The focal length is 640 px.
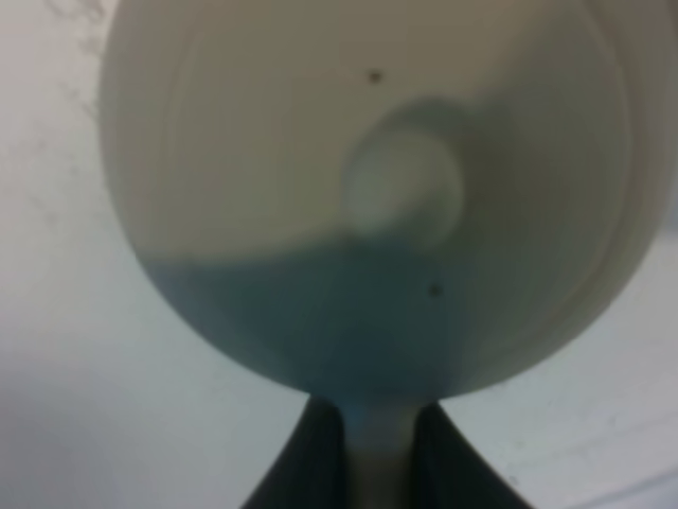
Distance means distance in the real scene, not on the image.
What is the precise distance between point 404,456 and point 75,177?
100 mm

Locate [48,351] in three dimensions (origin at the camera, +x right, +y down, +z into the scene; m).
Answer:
(-0.080, 0.026, 0.179)

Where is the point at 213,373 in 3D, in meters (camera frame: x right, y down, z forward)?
(-0.035, 0.033, 0.183)

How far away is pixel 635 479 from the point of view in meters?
0.203

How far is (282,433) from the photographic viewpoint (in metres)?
0.195

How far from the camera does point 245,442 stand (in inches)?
7.74

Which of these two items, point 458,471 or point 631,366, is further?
point 631,366

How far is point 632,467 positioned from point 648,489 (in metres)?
0.013

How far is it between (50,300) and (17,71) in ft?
0.198

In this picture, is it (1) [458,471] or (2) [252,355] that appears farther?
(2) [252,355]

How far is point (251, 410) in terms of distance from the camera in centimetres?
19.0

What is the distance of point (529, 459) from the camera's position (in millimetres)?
199

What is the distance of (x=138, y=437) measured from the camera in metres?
0.196

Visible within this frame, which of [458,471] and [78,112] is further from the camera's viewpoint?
[78,112]

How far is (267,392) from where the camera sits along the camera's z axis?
0.186m

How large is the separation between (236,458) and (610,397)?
0.371ft

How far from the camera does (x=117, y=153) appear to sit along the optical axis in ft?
0.479
